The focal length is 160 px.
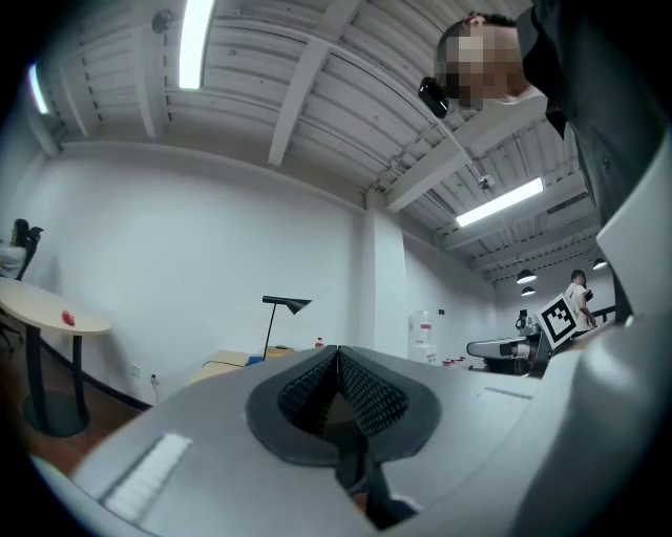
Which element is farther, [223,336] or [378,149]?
[378,149]

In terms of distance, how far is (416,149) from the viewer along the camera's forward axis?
60.83 inches

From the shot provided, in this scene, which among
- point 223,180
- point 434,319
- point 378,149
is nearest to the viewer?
point 223,180

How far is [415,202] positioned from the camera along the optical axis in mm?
2384

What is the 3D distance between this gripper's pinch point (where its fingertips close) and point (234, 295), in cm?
146.2

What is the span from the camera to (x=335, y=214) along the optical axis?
1983mm

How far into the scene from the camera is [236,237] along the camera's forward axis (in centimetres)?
136.3

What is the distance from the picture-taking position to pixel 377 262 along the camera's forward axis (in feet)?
5.79

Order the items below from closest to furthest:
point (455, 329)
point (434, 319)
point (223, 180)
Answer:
point (223, 180) → point (434, 319) → point (455, 329)

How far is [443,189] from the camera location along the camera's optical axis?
6.582 feet

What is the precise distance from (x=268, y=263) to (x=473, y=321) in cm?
473.5

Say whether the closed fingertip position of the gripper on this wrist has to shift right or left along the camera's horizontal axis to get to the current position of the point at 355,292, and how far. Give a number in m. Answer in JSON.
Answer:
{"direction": "right", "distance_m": 0.225}

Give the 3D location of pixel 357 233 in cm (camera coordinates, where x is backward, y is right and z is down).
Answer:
(-207.7, 29.5, -44.8)

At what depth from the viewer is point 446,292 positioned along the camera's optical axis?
278.3 cm

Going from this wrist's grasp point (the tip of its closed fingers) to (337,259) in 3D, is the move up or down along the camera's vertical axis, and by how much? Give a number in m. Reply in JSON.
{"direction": "up", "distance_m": 0.136}

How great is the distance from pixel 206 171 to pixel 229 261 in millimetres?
1142

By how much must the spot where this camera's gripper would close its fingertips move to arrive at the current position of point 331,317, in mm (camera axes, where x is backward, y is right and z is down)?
(-1502, -53, 480)

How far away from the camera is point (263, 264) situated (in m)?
1.43

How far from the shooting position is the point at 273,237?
60.51 inches

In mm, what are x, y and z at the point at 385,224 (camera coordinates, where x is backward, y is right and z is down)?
(-2052, 684, -568)

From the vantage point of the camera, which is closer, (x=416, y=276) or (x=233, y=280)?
(x=233, y=280)

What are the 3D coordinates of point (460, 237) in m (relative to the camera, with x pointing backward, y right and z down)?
(-2.809, 2.644, -0.618)

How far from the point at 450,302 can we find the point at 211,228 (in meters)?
4.03

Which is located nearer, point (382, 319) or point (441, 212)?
point (382, 319)

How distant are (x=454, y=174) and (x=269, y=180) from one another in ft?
8.10

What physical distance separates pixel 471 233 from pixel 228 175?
4162 millimetres

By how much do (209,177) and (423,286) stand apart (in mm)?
3356
